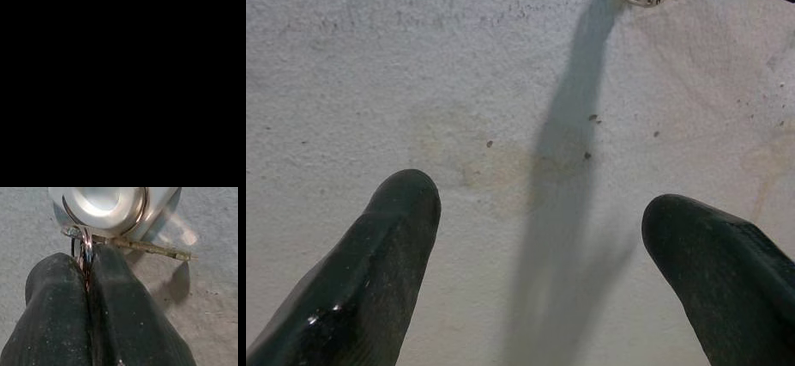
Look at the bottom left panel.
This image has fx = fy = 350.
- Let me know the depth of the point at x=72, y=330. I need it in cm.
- Approximately 6.6cm.
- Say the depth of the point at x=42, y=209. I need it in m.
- I'd say 0.148m.
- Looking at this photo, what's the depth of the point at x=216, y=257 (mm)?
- Somewhere near 118mm.
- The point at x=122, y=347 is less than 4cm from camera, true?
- nope
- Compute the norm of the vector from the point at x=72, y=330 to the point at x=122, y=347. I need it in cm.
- Around 1.0cm.
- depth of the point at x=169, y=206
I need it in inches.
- 4.6in from the camera.
